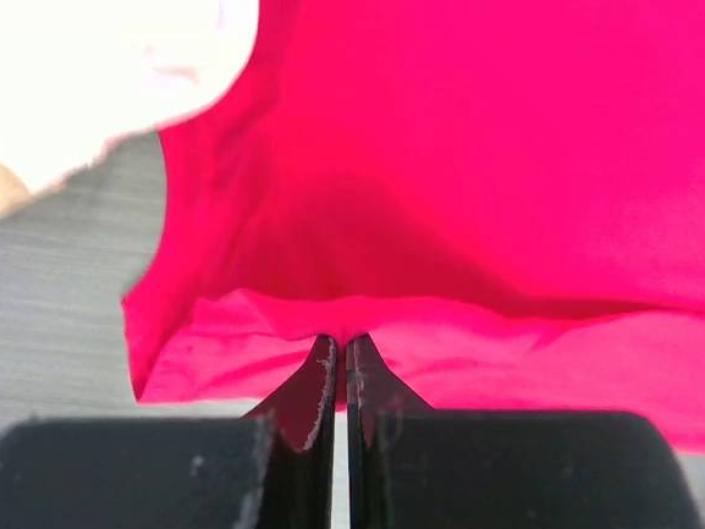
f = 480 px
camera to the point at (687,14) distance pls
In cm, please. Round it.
26 centimeters

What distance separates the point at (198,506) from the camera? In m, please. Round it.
0.03 meters

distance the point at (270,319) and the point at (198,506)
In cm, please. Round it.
28 centimeters

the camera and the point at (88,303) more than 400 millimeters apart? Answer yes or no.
no

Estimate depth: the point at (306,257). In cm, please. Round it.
29 centimeters

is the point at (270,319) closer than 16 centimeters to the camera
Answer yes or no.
no

